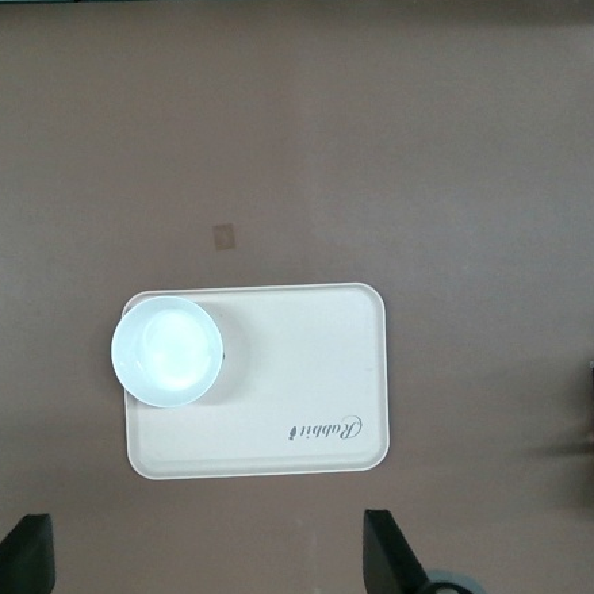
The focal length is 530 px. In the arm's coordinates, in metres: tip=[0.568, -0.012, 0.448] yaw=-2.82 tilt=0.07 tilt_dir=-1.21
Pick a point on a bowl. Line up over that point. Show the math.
Bowl: pixel (168, 351)
Spot straight below the gripper: (237, 368)
Gap right in the image ≈ -0.077 m
Gap up in the image ≈ 0.024 m
Image right, in the arm's axes = (cos(yaw), sin(yaw)) = (cos(-2.82), sin(-2.82)) = (-0.949, -0.316)
Image up, in the arm's axes = (-sin(yaw), cos(yaw)) = (0.316, -0.949)
Move = gap right × image right + gap up × image up = -0.077 × (-0.949, -0.316) + 0.024 × (0.316, -0.949) = (0.081, 0.002) m
Target = tip + move = (0.568, -0.012) + (0.081, 0.002) = (0.649, -0.010) m
Length of the move = √(0.081² + 0.002²) = 0.081 m
Already lined up (within 0.02 m)? 0.081 ≥ 0.02, so no
